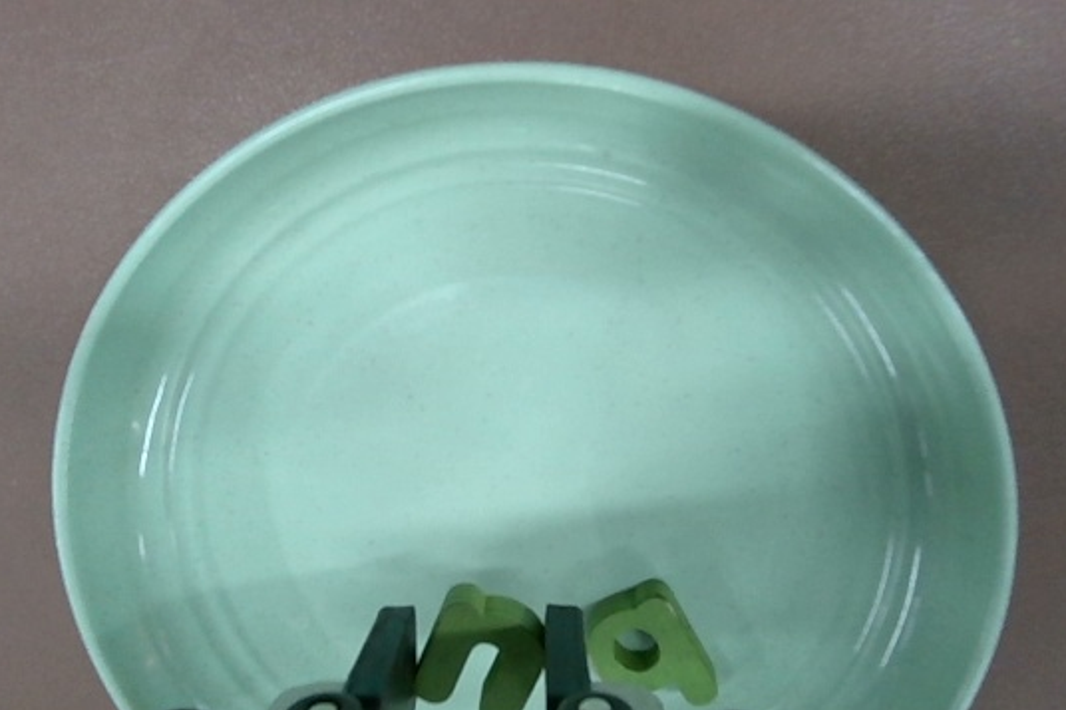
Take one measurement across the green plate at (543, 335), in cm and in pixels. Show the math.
Physical span: about 18.5 cm
Opposite edges: (72, 364), (1012, 463)
Span in pixels = sqrt((1012 - 72)^2 + (463 - 364)^2) = 945 px
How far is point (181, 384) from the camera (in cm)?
17.3
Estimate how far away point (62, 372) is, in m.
0.185
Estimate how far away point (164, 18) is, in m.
0.161
